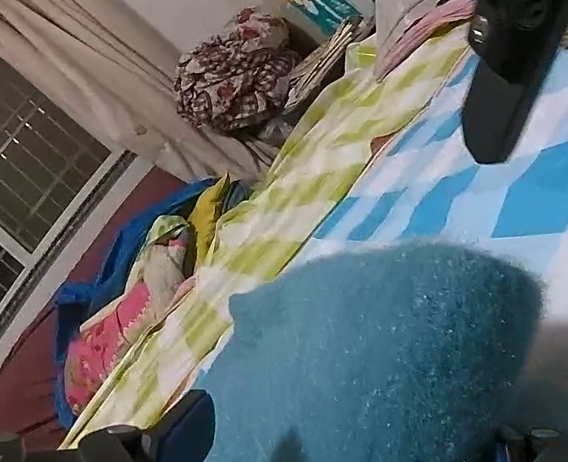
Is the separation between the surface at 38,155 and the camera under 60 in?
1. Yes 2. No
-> 2. No
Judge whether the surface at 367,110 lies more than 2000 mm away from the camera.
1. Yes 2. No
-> 2. No
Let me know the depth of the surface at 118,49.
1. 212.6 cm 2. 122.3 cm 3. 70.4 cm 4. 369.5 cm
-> 1. 212.6 cm
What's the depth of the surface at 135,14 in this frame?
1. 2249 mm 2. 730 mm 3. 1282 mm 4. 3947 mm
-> 1. 2249 mm
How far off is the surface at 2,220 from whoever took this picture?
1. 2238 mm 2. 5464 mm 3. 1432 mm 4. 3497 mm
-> 1. 2238 mm
